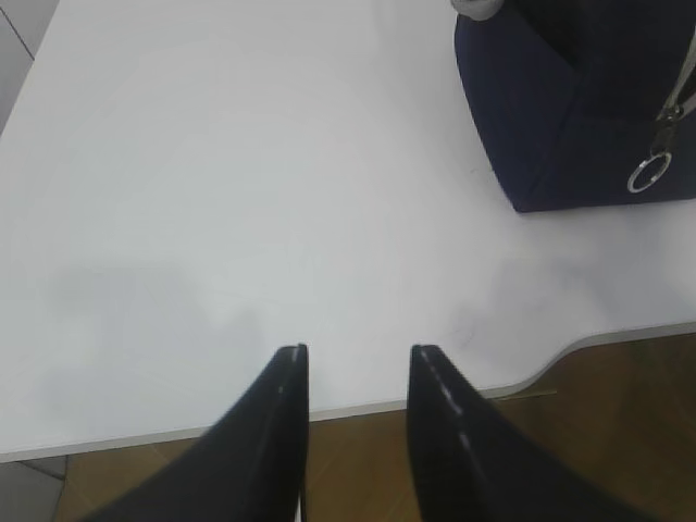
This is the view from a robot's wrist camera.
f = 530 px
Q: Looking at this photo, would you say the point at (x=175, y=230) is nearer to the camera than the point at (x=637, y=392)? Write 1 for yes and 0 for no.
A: 1
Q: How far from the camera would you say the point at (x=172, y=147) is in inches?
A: 17.9 inches.
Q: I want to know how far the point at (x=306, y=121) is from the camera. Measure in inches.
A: 18.0 inches.
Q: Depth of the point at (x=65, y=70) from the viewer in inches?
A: 21.1 inches.
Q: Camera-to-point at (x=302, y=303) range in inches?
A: 13.9 inches.
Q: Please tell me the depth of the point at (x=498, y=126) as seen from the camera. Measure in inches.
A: 14.9 inches.
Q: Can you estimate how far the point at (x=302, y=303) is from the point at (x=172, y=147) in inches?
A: 7.8 inches.
